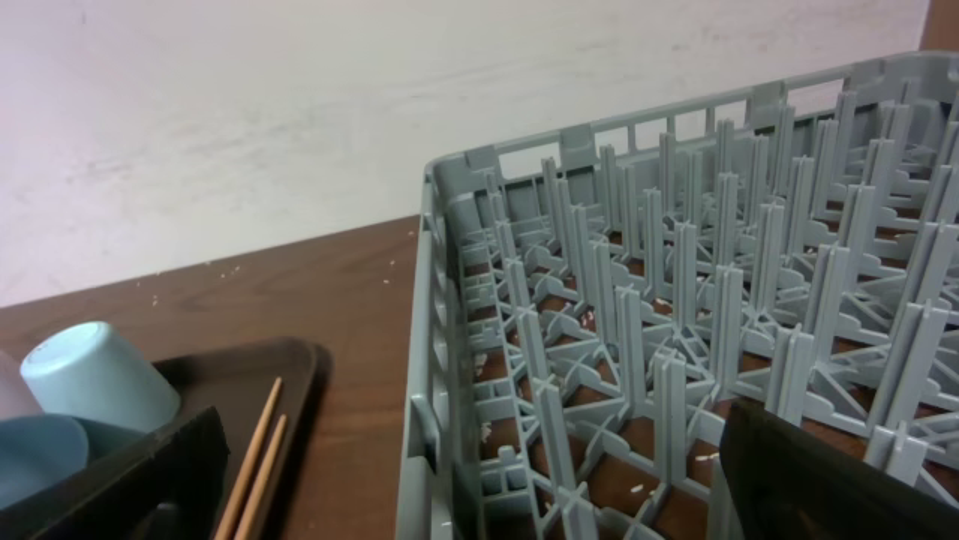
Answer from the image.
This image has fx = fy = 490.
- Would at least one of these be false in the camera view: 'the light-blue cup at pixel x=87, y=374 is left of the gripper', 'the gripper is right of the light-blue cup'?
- no
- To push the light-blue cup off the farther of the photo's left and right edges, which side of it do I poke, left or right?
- left
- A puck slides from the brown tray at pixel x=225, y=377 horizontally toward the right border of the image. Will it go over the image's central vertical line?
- yes
